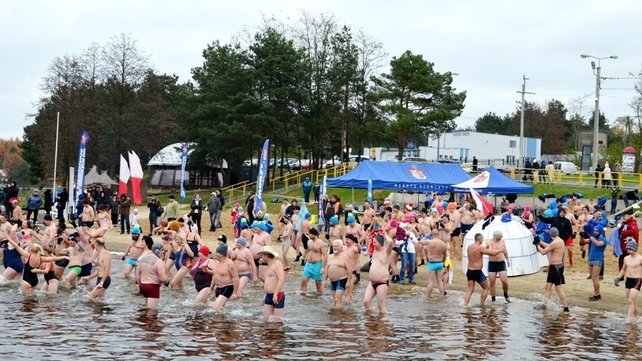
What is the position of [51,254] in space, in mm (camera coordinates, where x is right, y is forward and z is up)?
(-5509, 15430, -1510)

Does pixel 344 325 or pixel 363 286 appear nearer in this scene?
pixel 344 325

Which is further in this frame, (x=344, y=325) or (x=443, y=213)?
(x=443, y=213)

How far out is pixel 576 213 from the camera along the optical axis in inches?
928

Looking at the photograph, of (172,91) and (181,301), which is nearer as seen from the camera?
(181,301)

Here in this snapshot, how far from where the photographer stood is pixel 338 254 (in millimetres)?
14578

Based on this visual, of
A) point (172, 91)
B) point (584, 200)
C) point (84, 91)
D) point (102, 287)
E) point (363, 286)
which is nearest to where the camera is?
point (102, 287)

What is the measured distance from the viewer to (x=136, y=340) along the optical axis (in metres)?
11.7

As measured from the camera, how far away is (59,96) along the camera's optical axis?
5847cm

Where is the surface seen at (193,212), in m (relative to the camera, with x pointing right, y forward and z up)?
(-4.66, 27.53, -1.18)

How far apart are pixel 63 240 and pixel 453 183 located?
71.8ft

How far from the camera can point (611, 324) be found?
13.8 metres

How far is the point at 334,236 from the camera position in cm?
1920

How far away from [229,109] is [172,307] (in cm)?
3484

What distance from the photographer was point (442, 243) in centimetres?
1606

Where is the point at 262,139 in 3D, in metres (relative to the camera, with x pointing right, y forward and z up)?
(-3.77, 48.75, 2.68)

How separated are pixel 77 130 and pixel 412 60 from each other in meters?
24.7

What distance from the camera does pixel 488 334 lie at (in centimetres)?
1265

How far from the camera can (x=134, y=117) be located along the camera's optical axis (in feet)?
178

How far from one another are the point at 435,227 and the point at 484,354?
19.8 feet

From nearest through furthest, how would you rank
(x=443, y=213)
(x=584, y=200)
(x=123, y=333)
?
(x=123, y=333) → (x=443, y=213) → (x=584, y=200)

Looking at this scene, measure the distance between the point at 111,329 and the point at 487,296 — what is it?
7716 mm

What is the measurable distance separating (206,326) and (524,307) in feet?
21.6
